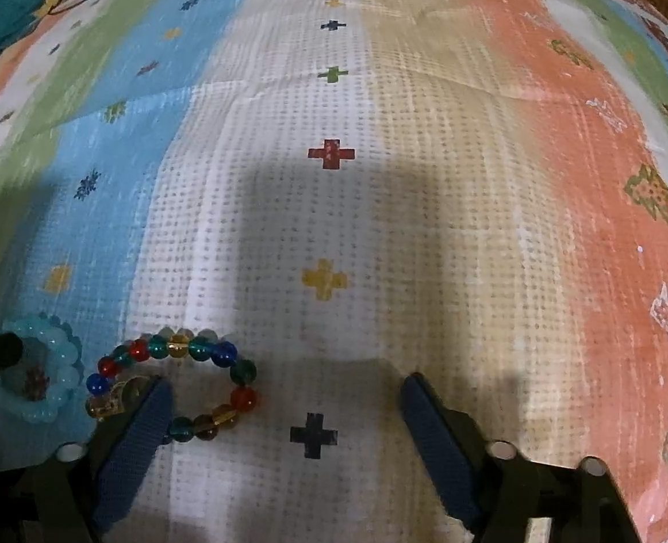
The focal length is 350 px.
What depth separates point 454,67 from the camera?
178 mm

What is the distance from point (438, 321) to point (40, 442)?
0.186 meters

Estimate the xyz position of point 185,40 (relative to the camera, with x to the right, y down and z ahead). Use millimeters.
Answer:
(-108, -183, 215)

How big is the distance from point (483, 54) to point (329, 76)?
10.9 centimetres

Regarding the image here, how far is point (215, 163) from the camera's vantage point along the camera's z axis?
0.156m

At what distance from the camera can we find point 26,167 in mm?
179

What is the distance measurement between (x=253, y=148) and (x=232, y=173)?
17 millimetres

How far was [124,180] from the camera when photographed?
0.160 metres

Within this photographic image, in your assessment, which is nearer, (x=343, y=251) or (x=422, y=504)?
(x=422, y=504)

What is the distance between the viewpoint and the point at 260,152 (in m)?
0.155

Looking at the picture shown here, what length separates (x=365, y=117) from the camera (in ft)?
0.527

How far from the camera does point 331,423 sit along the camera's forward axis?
0.367 ft

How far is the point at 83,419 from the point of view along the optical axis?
0.115 meters

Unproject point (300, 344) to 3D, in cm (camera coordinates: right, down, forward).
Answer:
(-1.2, 2.6, 12.3)

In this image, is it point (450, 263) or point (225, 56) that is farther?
point (225, 56)

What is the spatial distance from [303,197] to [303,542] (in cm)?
13.2

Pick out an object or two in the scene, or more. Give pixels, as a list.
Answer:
- multicoloured bead bracelet (202,348)

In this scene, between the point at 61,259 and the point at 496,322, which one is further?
the point at 61,259
